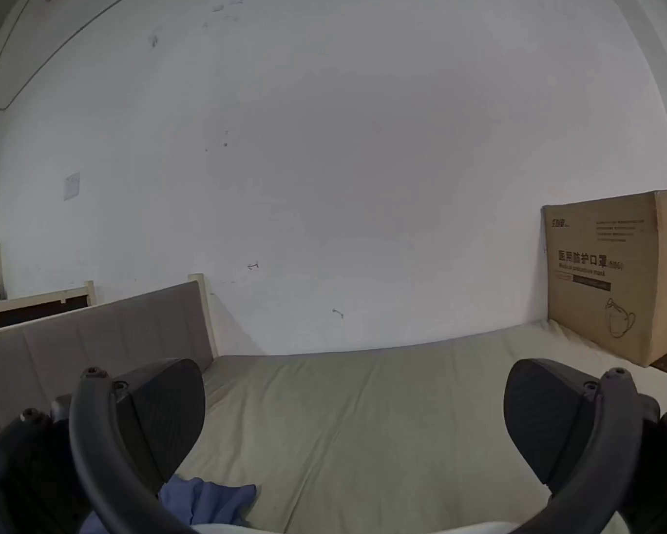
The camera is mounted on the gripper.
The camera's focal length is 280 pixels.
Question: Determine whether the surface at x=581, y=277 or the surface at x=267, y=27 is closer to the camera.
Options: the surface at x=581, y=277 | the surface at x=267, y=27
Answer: the surface at x=581, y=277

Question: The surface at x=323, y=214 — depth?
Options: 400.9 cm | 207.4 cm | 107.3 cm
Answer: 107.3 cm

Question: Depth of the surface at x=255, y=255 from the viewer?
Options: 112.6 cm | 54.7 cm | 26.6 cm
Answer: 112.6 cm

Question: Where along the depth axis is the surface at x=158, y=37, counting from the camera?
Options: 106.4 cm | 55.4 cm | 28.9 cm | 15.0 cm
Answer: 106.4 cm

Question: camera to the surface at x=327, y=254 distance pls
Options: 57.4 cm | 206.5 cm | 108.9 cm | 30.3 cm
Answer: 108.9 cm

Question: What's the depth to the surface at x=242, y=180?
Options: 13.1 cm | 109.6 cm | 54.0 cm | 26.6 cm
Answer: 109.6 cm

